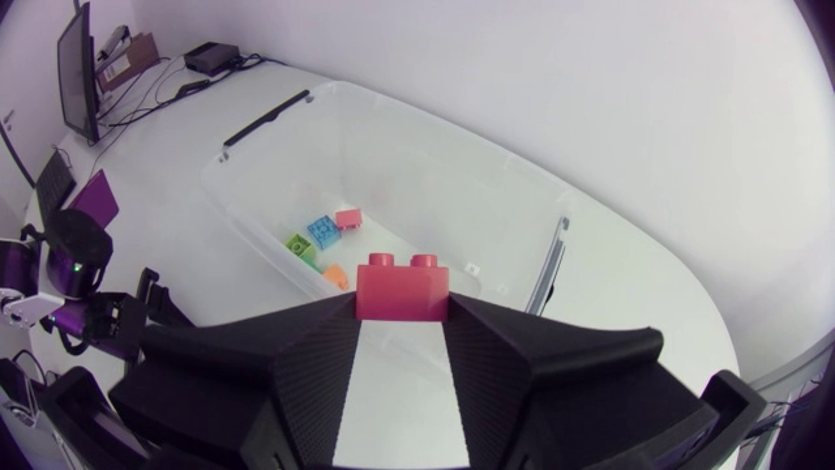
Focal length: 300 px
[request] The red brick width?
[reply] 1.8 centimetres
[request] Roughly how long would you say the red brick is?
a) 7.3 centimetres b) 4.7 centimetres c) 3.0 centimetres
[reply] c) 3.0 centimetres
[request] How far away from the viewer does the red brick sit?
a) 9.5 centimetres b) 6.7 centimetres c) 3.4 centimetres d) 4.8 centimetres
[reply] a) 9.5 centimetres
